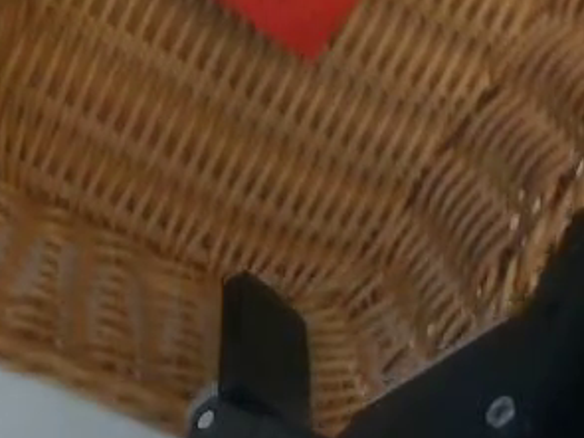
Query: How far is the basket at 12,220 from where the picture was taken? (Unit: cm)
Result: about 37.4 cm
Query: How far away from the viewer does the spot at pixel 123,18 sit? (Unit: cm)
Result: about 35.2 cm
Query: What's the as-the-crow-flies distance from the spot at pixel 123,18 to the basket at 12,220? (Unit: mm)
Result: about 72 mm
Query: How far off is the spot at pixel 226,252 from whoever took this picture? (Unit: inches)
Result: about 15.3 in
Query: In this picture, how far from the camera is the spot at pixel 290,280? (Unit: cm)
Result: about 39.2 cm
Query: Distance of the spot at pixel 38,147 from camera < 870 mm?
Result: yep
